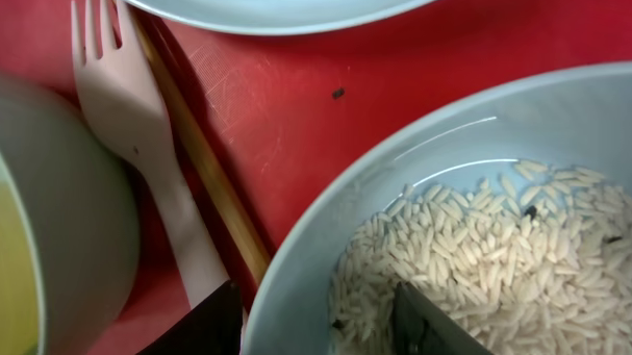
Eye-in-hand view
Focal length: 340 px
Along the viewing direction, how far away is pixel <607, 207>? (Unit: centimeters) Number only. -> 8.5
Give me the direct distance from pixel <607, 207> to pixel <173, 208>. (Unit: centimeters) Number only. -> 12.0
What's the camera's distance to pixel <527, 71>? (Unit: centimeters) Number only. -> 8.8
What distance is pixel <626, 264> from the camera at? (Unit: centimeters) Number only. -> 8.4
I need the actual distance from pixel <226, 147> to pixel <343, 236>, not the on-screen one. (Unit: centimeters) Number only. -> 4.6
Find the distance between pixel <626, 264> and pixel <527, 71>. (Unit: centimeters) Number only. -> 5.5
